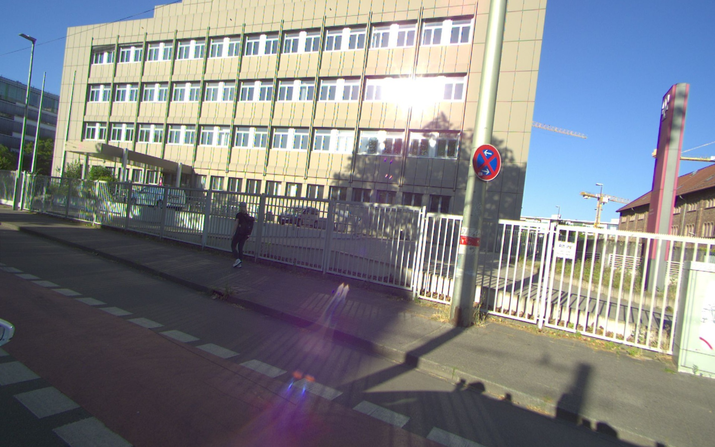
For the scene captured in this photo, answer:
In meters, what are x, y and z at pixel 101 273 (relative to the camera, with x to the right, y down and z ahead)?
(-5.54, 0.84, 7.89)

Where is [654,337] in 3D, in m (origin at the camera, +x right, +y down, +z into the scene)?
(4.93, 1.67, 6.13)

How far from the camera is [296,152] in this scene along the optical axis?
35810 millimetres

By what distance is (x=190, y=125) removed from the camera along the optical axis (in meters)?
40.8

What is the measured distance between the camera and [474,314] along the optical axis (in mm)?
6565

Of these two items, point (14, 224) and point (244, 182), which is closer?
point (14, 224)

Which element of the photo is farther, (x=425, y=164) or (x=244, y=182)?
(x=244, y=182)

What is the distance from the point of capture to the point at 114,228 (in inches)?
593

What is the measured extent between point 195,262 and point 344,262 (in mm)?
4127

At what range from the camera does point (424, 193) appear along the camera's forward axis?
3116 centimetres

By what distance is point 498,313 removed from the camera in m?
7.32

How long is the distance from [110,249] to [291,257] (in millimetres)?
5264

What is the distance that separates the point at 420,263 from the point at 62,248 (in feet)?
33.5

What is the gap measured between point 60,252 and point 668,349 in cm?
1357

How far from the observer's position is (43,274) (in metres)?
7.00

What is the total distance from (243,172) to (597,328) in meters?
36.1

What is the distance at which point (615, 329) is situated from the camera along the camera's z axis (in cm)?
658

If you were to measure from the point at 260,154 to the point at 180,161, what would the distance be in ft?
33.9

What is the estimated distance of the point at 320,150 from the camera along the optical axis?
37.2 metres

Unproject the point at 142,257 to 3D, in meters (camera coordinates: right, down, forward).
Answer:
(-5.83, 0.63, 9.90)

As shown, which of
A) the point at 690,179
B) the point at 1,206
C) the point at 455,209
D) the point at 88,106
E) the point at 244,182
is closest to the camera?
the point at 1,206

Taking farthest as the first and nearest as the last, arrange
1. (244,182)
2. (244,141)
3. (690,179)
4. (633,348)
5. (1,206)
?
(690,179)
(244,141)
(244,182)
(1,206)
(633,348)

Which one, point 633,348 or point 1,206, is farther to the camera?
point 1,206
